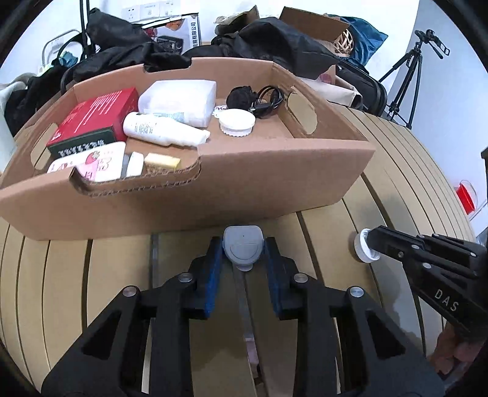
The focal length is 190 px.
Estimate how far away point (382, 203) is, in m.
0.178
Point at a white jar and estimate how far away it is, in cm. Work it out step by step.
Position in the image: (237, 121)
Opposite edges: (219, 122), (255, 122)
Size in pixels = 255 − 219 = 36 px
Actual size ≈ 3.9 cm
Distance from the camera = focal length × actual size ÷ size in pixels = 190 × 3.9 ÷ 36 = 20.6 cm
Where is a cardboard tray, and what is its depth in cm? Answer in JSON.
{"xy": [189, 195], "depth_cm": 10.0}
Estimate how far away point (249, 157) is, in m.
0.087
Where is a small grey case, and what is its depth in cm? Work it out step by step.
Position in the image: (243, 248)
Opposite edges: (243, 225), (243, 271)
Size in pixels = 271 − 225 = 46 px
Actual size ≈ 3.1 cm
Distance from the camera = focal length × actual size ÷ size in pixels = 190 × 3.1 ÷ 46 = 12.8 cm
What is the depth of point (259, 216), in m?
0.141
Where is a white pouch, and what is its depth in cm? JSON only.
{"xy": [180, 101], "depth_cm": 17.7}
